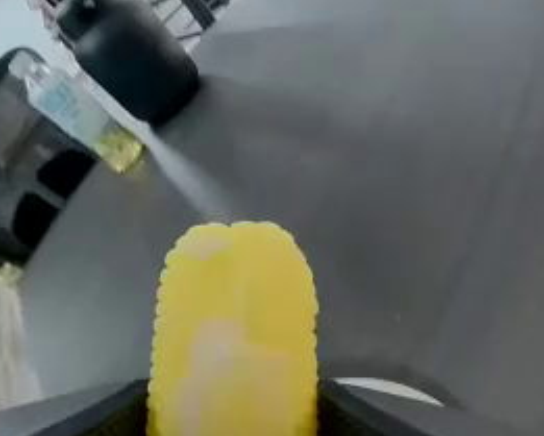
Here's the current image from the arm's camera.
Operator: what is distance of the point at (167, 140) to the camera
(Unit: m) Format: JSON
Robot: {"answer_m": 0.485}
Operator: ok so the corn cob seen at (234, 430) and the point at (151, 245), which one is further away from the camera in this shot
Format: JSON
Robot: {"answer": "point at (151, 245)"}
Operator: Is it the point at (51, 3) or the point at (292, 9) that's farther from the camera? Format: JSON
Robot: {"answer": "point at (51, 3)"}
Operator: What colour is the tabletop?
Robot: Dark grey
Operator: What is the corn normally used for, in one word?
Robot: Eating
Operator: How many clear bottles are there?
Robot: One
